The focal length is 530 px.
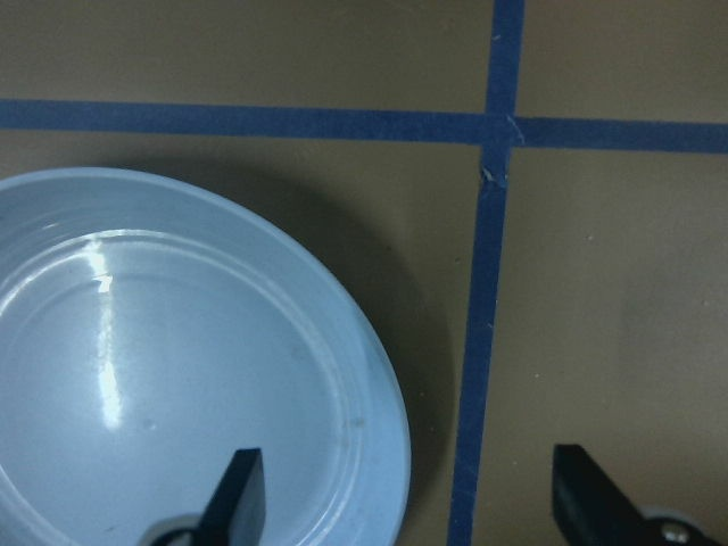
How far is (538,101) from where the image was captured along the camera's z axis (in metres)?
0.174

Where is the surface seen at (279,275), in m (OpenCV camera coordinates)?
(-0.032, 0.002, 0.182)

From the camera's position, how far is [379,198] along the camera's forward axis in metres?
0.183

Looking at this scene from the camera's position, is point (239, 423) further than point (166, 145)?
Yes

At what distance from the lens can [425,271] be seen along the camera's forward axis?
0.189 meters

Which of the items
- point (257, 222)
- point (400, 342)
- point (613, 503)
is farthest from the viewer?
point (400, 342)

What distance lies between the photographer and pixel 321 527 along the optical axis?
0.691 feet

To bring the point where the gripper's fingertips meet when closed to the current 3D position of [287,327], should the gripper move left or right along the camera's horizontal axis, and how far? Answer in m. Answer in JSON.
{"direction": "left", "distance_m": 0.041}

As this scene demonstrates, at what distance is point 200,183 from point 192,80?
1.35 inches

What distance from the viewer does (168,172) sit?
0.603 feet

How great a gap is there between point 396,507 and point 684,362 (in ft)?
0.391

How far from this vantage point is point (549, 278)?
188 millimetres

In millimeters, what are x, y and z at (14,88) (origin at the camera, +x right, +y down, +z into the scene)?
(-122, -62, 179)

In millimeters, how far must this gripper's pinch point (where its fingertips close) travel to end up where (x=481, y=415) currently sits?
53

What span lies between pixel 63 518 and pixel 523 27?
25.5 cm

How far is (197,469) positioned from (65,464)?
5.3cm

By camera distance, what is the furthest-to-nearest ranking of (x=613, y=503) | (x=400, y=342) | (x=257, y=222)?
(x=400, y=342) → (x=257, y=222) → (x=613, y=503)

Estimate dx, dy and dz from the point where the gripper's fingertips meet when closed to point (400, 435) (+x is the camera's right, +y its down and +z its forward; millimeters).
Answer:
(0, -1, 27)

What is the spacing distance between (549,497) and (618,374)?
0.057 m

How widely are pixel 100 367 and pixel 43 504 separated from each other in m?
0.068

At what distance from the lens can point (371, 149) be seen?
0.589ft

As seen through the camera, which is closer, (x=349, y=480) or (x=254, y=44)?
(x=254, y=44)

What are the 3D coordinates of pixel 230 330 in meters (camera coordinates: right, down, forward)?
(-0.052, 0.022, 0.193)

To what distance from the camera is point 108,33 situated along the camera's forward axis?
0.173 metres

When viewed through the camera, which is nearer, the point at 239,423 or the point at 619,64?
the point at 619,64

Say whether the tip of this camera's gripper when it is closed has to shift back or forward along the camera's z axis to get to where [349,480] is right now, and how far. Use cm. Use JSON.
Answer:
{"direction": "forward", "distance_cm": 4.4}

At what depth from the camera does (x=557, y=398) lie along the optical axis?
200 mm
